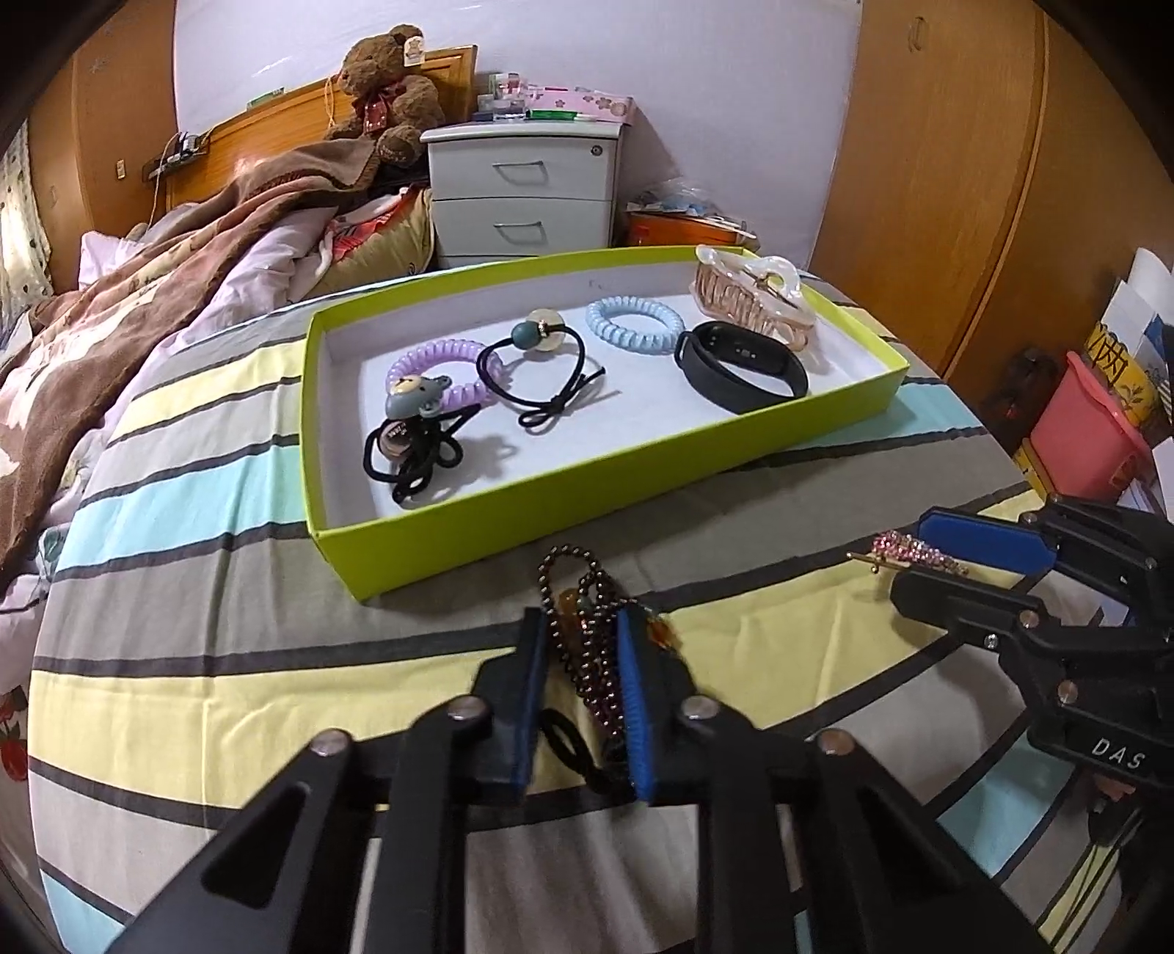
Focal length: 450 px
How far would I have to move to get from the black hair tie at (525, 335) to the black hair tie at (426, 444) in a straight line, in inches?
3.2 inches
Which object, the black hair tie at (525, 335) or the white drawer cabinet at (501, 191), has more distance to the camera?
The white drawer cabinet
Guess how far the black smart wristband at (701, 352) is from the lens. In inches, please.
7.5 inches
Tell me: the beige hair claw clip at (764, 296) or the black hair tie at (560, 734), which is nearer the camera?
The black hair tie
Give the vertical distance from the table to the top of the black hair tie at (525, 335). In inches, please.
0.7 inches
